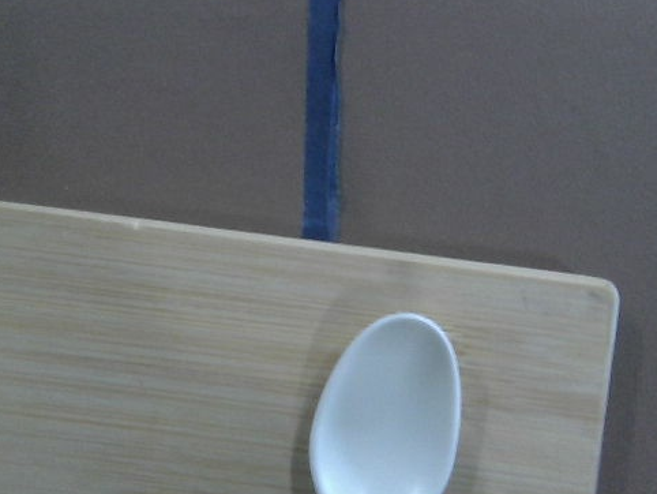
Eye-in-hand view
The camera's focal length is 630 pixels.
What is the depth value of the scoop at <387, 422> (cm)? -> ~15.0 cm.
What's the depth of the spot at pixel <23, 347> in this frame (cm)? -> ~16.2 cm.
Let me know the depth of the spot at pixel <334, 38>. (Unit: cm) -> ~17.9 cm.
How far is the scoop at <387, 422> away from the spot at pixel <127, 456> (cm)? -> ~6.8 cm.
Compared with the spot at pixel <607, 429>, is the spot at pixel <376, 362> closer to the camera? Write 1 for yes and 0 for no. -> 1
